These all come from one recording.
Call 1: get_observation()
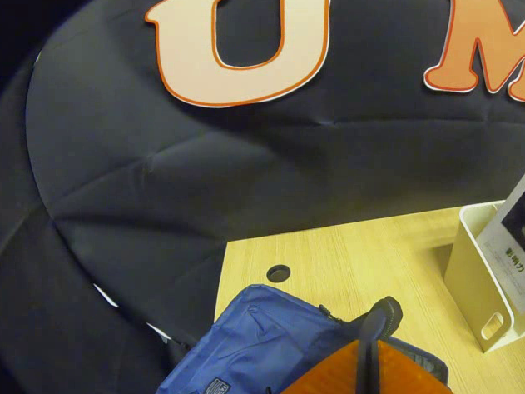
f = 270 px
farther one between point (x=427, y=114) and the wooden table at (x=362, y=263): the wooden table at (x=362, y=263)
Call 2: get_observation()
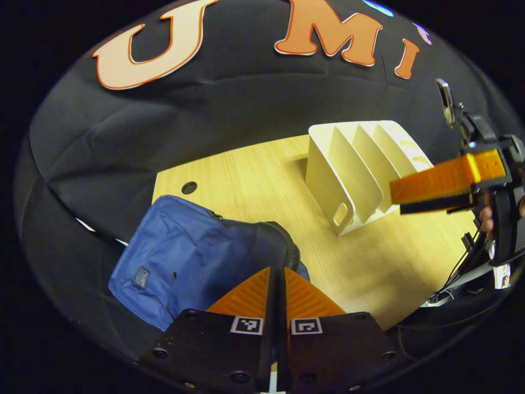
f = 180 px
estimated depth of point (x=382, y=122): 0.423 m
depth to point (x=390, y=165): 0.349 m
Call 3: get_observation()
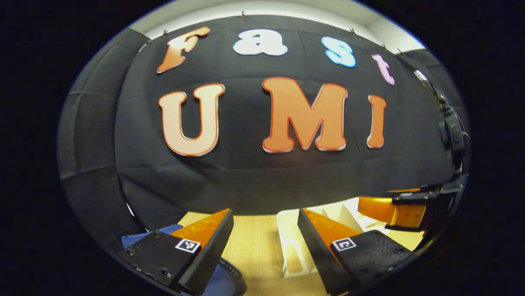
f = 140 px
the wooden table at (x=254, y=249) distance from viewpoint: 0.393 m
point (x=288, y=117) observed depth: 0.493 m
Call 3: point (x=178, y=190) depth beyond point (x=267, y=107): 0.104 m
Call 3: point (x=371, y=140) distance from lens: 0.527 m
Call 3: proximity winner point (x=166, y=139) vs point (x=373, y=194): point (x=166, y=139)
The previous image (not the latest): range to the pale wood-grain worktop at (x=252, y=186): 0.535 m
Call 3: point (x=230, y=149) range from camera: 0.538 m
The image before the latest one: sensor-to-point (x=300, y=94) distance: 0.460 m
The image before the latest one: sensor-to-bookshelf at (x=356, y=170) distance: 0.382 m
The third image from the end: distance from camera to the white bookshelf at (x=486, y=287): 0.277 m
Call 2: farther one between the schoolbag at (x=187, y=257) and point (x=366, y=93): point (x=366, y=93)
